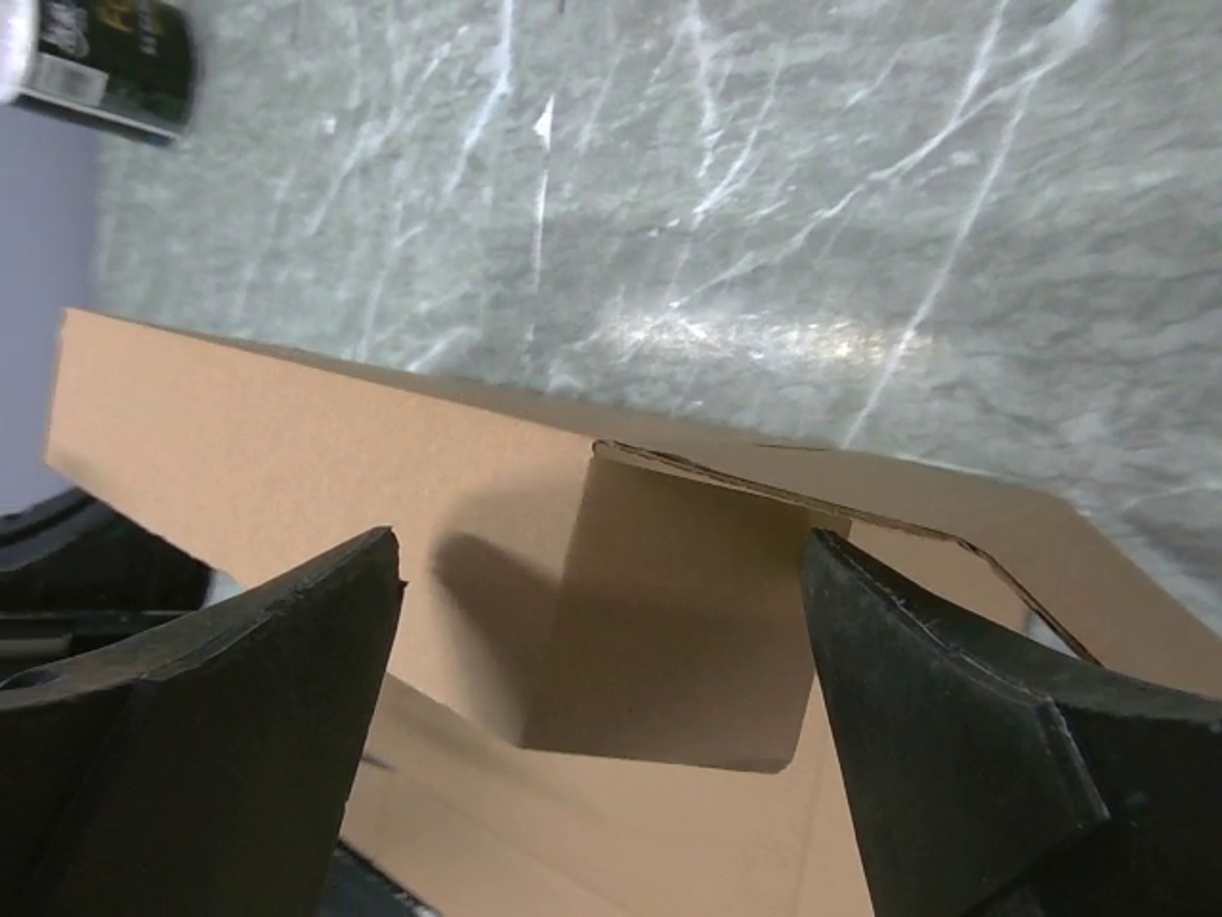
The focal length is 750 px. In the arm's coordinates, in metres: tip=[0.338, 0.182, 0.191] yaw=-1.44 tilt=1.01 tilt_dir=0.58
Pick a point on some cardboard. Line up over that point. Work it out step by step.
Cardboard: pixel (600, 740)
Spot straight below the gripper: (598, 547)
Error right in the picture: about -0.001 m
Error up in the picture: about -0.039 m
Picture right, in the arm's axes = (cos(yaw), sin(yaw)) = (cos(-1.44), sin(-1.44)) = (0.130, -0.991)
Picture up, in the arm's axes = (-sin(yaw), cos(yaw)) = (0.991, 0.130)
Move = error right * picture right + error up * picture up = -0.001 * (0.130, -0.991) + (-0.039) * (0.991, 0.130) = (-0.039, -0.004) m
Goal = tip + move = (0.338, 0.182) + (-0.039, -0.004) = (0.299, 0.178) m
Distance to move = sqrt((-0.039)^2 + (-0.004)^2) = 0.039 m
Lined up already (within 0.02 m)? 0.039 >= 0.02, so no
